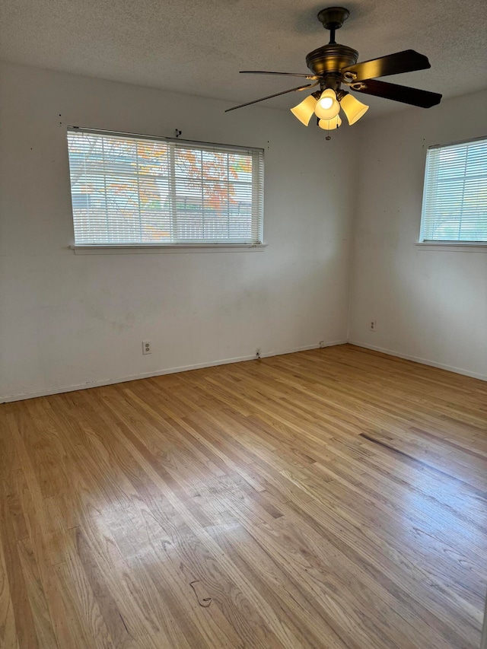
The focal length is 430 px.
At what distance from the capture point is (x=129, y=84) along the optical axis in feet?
12.0

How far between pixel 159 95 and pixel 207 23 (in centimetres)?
137

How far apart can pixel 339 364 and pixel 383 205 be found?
6.29 feet

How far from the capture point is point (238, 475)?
244 centimetres

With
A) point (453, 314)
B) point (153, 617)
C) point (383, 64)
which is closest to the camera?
point (153, 617)

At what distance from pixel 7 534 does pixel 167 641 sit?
0.99 metres

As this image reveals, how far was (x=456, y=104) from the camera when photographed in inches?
160

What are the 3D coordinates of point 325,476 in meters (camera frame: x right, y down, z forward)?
(0.46, 0.86, 2.42)

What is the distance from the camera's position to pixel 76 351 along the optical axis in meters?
3.79

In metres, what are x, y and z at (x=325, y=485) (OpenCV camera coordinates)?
(0.45, 0.88, 2.34)

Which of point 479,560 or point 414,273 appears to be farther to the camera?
point 414,273

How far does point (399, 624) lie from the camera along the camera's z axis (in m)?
1.48

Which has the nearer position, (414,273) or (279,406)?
(279,406)

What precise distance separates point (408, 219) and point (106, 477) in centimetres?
397

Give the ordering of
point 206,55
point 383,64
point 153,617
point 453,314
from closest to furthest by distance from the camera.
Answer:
point 153,617 → point 383,64 → point 206,55 → point 453,314

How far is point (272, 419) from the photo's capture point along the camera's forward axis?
3213 millimetres

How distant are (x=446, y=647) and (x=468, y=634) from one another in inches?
4.3

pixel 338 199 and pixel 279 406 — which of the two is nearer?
pixel 279 406

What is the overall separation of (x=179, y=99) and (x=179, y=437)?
302cm

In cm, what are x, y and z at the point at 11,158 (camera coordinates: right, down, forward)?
(-181, -129, 332)

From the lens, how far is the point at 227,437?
2.93m

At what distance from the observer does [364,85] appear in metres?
2.45

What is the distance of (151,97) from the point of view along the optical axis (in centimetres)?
379
